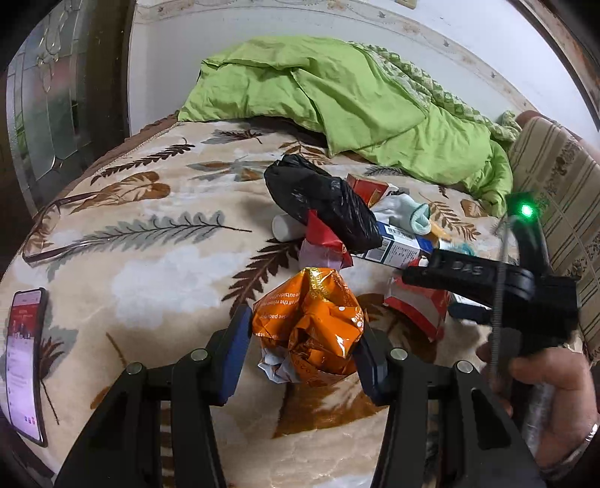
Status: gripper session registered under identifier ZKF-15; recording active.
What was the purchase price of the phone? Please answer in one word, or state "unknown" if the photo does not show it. Unknown
Which is nearer to the camera, would you say: the spot at (467, 155) or the spot at (349, 237)? spot at (349, 237)
Give me the depth of the spot at (264, 427). [centimeters] A rough figure will do. Just the number. 12
Which sits in front relative to the camera, the spot at (276, 326) or the spot at (380, 210)? spot at (276, 326)
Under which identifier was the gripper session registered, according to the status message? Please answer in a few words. Identifier ZKF-15
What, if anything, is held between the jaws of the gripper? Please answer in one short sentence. The gripper is holding a crumpled, shiny orange wrapper.
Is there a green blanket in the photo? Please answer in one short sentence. Yes, a green blanket is present.
the depth at the crumpled orange wrapper at (311, 323) in centimeters? A rough figure will do. Just the number. 9
